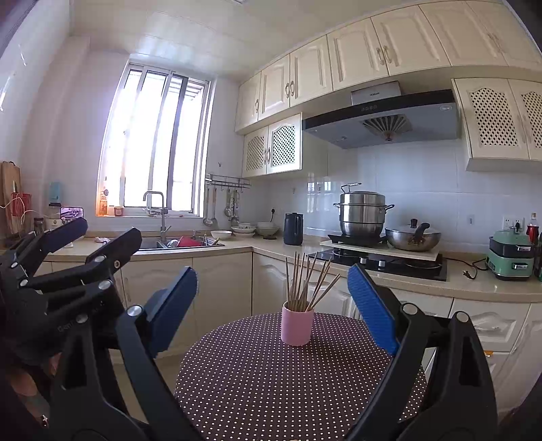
the spot at column 185, row 296 distance to camera - 0.094 metres
distance camera to the steel steamer pot located at column 362, row 214 - 1.111 metres
farther from viewpoint the pink cup located at column 297, row 325 vs the wok located at column 413, row 237 - the wok
farther of the dark polka-dot cloth located at column 271, row 380 and the wall rack located at column 227, row 182 - the wall rack
real distance the spot at column 262, row 130 to the L-shaped counter located at column 237, row 246 - 1.110 metres
camera-nearest of the black kettle located at column 293, row 229 and the spot at column 262, row 130 - the black kettle located at column 293, row 229
camera-to-spot at column 175, row 259 distance - 1.103 metres
the spot at column 215, row 78 behind the spot at column 401, row 151 (depth) - 0.578 metres
